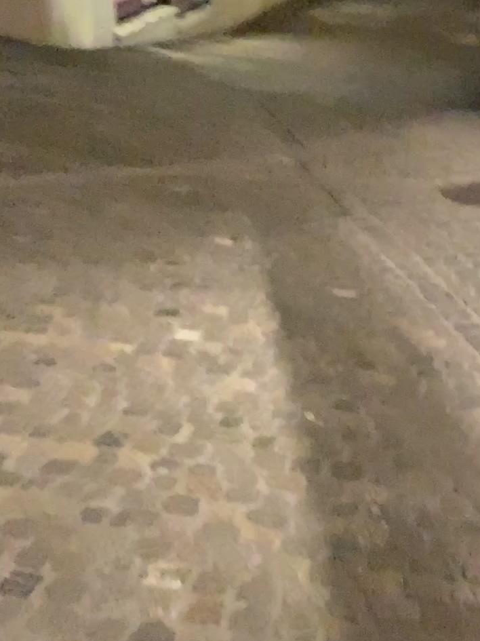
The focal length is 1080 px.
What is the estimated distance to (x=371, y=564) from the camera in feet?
7.76

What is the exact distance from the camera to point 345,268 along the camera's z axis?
4.58m

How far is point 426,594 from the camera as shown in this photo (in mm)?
2245

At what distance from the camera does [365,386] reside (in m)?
3.40

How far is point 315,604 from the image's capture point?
220 centimetres

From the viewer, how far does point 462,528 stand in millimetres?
2533

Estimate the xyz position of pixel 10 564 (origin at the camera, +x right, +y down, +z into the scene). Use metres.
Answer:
(-0.50, 0.53, 2.32)

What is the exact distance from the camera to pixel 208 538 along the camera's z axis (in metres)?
2.45

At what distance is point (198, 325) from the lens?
389 centimetres

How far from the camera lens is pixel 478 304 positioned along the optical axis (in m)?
4.17

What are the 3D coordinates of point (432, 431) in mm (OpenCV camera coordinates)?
(550, 319, 3077)

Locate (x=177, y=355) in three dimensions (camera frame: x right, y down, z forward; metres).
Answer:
(-0.21, 0.12, 3.60)
